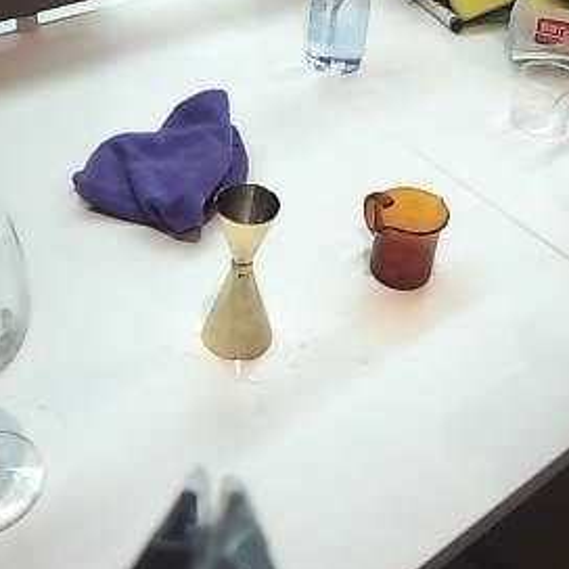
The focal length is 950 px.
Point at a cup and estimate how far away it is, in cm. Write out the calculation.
Location: (402, 216)
Edge pixels: (406, 187), (406, 289)
Size in pixels = 289 − 187 = 102 px
Physical size ≈ 8.1 cm
Depth = focal length × physical size / size in pixels = 950 × 8.1 / 102 = 75.4 cm
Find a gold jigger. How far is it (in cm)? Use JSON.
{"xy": [235, 333], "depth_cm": 67.4}
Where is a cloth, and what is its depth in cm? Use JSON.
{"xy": [162, 176], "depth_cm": 79.1}
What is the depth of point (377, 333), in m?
0.71
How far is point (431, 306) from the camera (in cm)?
74.1
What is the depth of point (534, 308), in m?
0.75
